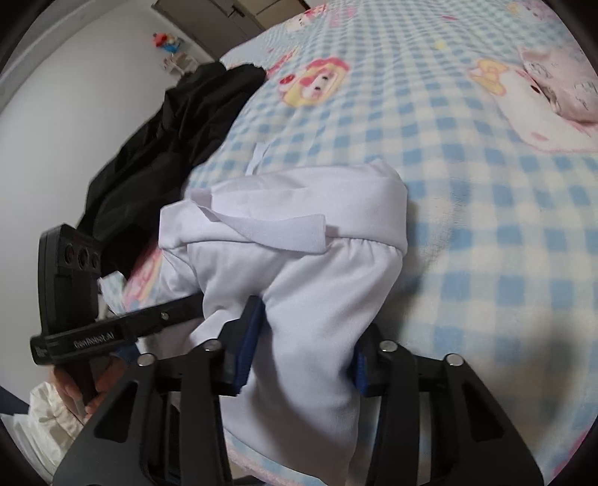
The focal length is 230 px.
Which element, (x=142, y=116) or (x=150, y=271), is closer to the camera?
(x=150, y=271)

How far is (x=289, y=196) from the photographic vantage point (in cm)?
12.2

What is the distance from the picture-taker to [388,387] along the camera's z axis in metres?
0.060

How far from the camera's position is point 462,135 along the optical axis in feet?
0.372

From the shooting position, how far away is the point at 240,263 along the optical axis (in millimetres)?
118

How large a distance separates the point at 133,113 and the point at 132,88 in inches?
12.54

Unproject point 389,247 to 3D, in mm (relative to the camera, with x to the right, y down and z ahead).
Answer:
(42, 2, 99)

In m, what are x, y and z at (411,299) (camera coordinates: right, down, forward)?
(0.056, 0.028, 0.100)

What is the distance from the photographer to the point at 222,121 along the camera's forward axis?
383 millimetres

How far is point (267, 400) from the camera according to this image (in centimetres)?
8.8

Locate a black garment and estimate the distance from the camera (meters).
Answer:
(168, 142), 0.352 meters

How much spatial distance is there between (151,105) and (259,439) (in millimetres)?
2669

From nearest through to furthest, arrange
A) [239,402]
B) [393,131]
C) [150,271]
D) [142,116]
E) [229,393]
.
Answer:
[229,393]
[239,402]
[393,131]
[150,271]
[142,116]

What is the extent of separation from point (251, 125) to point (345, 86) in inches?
5.22

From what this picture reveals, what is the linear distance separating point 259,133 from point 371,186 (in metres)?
0.207

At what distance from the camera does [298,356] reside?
8.8 centimetres

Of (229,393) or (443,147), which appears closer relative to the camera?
(229,393)

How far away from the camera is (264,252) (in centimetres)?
11.3
